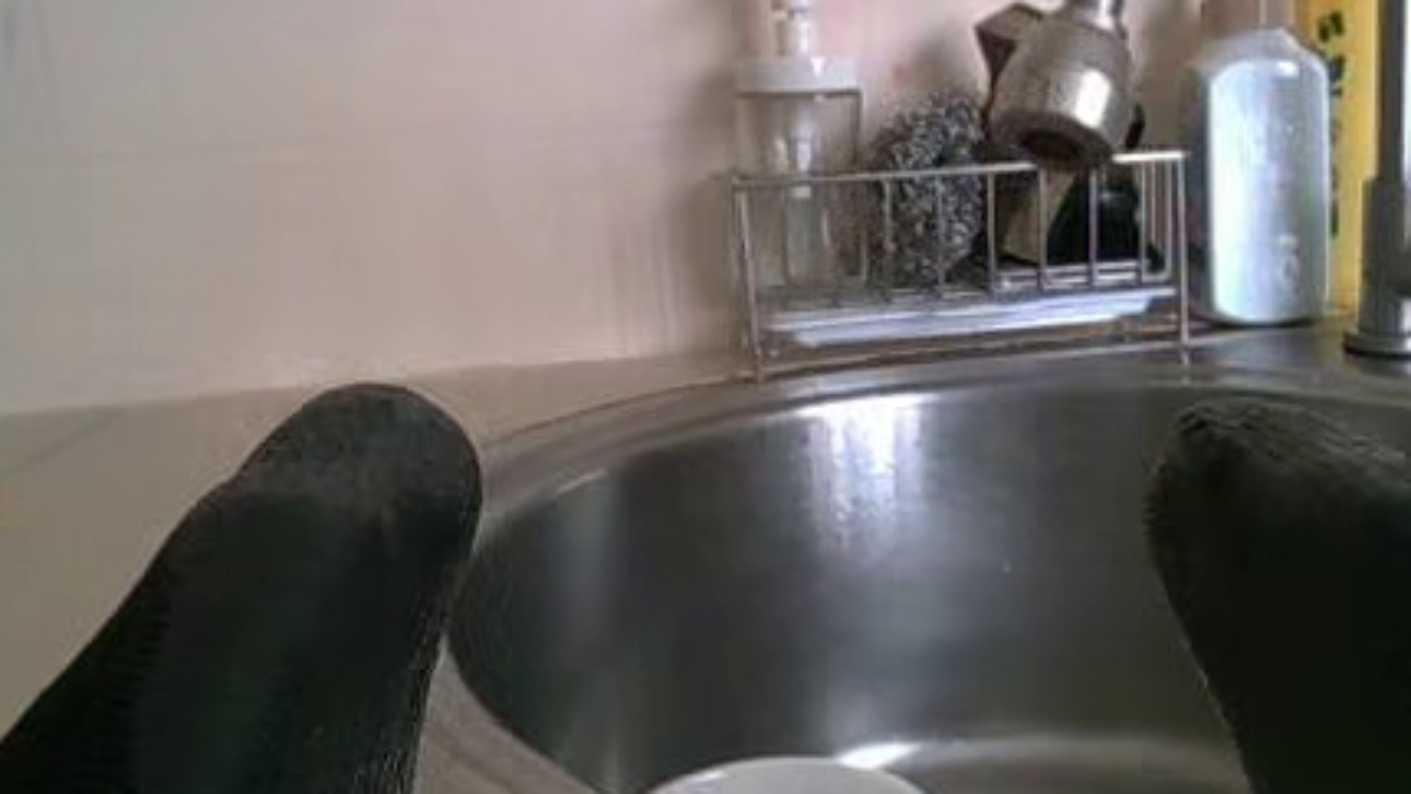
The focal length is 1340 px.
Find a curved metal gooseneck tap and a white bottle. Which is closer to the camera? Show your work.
Curved metal gooseneck tap: pixel (1061, 103), depth ≈ 39.3 cm
White bottle: pixel (1258, 86), depth ≈ 58.4 cm
Depths: 39.3 < 58.4
Answer: curved metal gooseneck tap
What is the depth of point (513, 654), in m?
0.418
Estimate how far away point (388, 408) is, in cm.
9.8
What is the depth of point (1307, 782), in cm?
8.1
